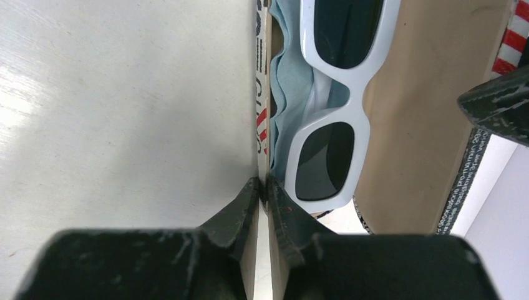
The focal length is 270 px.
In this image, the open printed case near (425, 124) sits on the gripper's right.
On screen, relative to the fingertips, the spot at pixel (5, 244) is lower.
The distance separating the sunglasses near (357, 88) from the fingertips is 70 mm.
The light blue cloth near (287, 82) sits 59 mm from the gripper's fingertips.
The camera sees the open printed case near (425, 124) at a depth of 117 mm.
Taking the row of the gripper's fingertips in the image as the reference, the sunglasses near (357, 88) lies above it.
